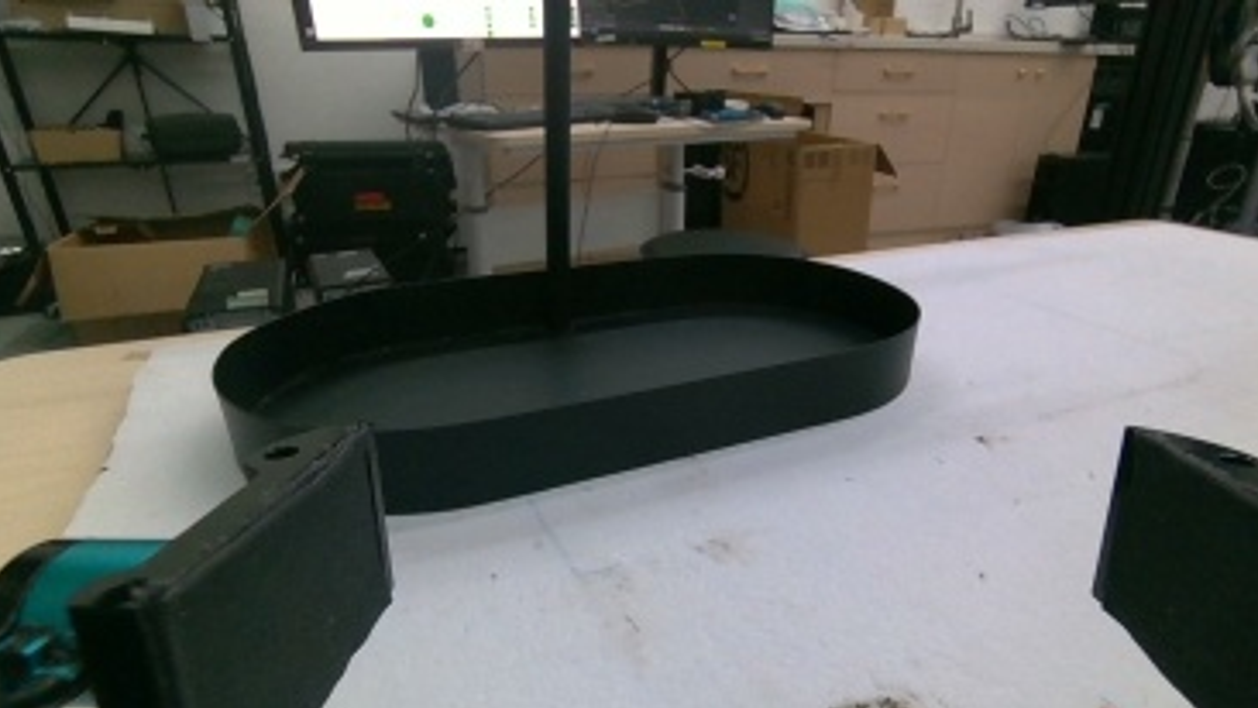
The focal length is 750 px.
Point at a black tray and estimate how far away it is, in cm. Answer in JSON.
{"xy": [720, 352], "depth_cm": 36.9}
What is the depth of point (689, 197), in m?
2.438
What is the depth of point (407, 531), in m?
0.232
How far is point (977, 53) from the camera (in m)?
2.821
